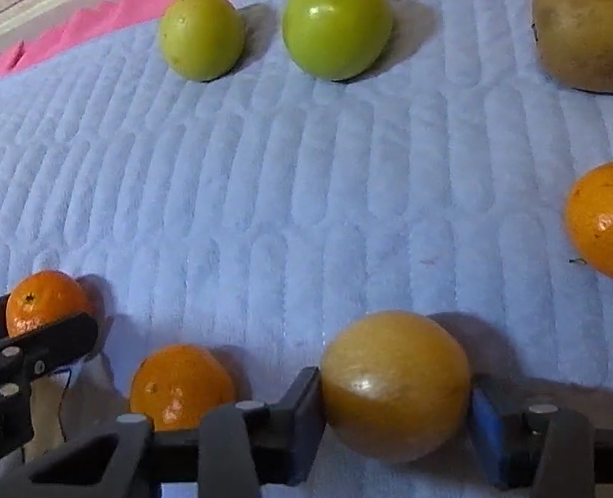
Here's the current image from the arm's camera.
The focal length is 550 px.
**Question:** The yellow round fruit at (393,384) closer than 30 cm to the lens?
**Answer:** yes

**Question:** Who's farther from the camera here, point (27,209) or point (329,43)?
**Answer:** point (27,209)

**Question:** Is the gap between the camera and point (334,316) smaller than 40 cm?
**Answer:** yes

**Question:** Distance between point (334,316) and point (507,198) please
Give it in centimeters.
**Answer:** 7 cm

